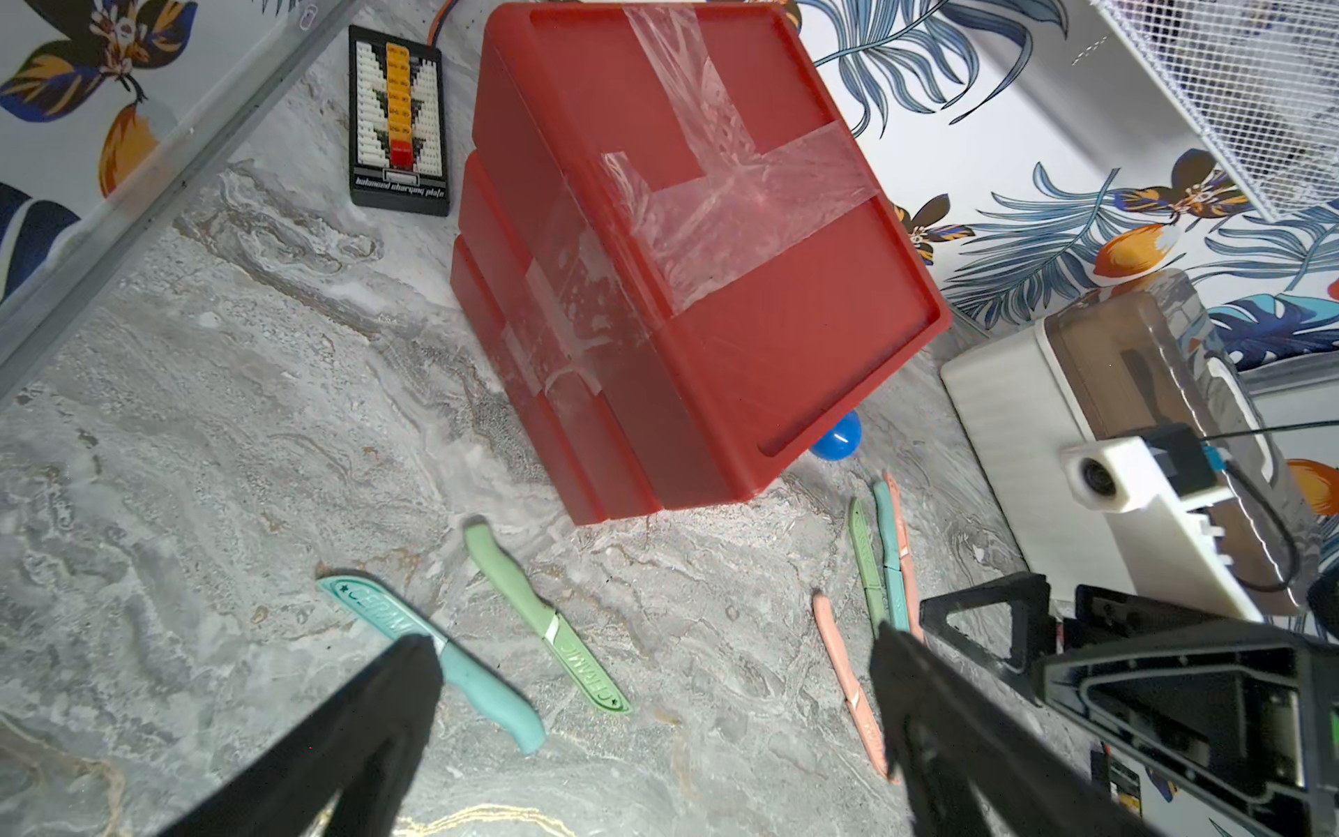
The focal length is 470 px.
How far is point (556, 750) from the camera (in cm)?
31.8
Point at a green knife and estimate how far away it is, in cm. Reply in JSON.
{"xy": [495, 562], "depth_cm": 31.9}
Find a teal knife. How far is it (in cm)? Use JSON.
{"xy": [356, 591], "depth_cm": 28.7}
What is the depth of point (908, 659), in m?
0.09
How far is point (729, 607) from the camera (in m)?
0.40
